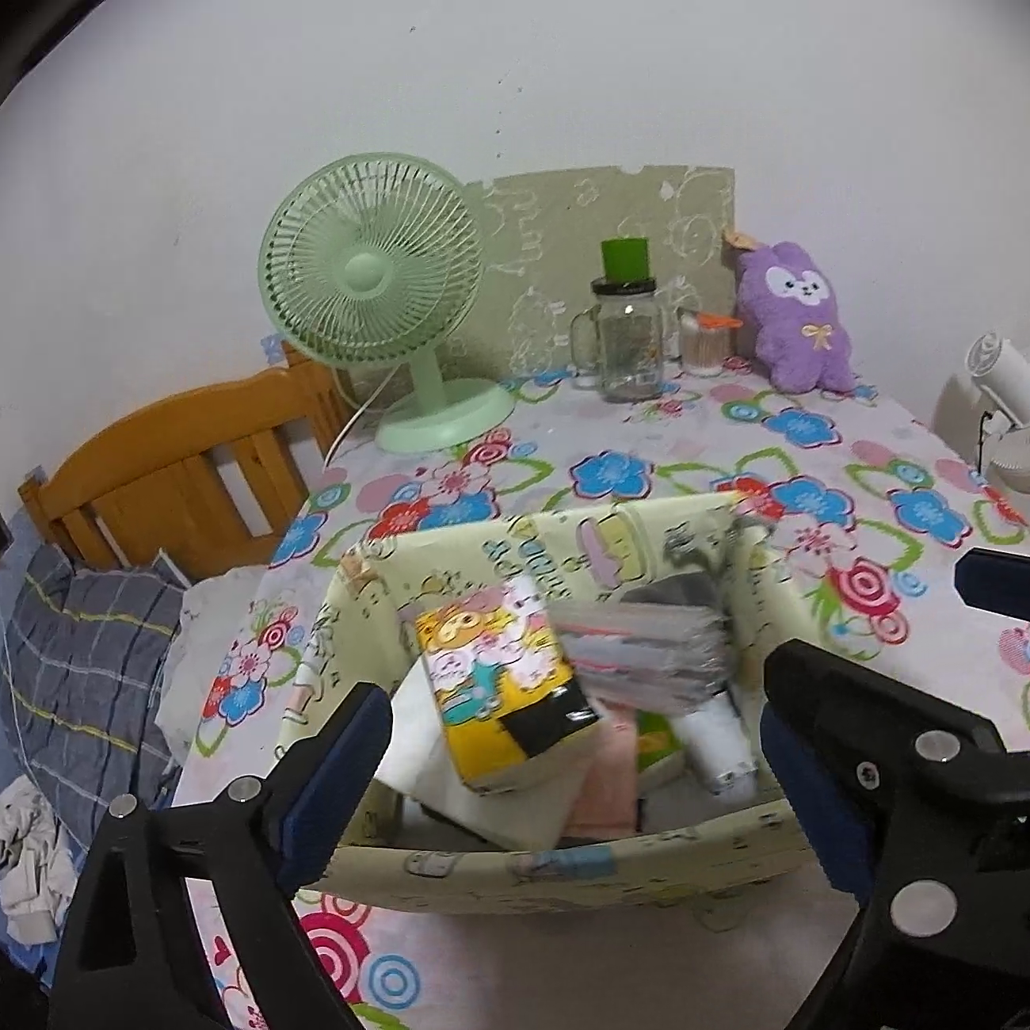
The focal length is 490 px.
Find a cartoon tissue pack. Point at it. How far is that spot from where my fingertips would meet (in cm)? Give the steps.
Where the fingertips would meet: at (572, 680), depth ≈ 13.1 cm
Cartoon tissue pack: at (517, 720), depth ≈ 15.5 cm
Forward = object depth - fingertip depth = 15.5 - 13.1 = 2.4 cm
Right of the fingertips ≈ -1.8 cm
Down from the fingertips ≈ 2.1 cm
Total distance = √(forward² + right² + down²) = √(2.4² + (-1.8)² + 2.1²) = 3.7 cm
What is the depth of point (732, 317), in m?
0.614
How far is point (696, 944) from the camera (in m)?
0.153
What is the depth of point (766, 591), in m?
0.186
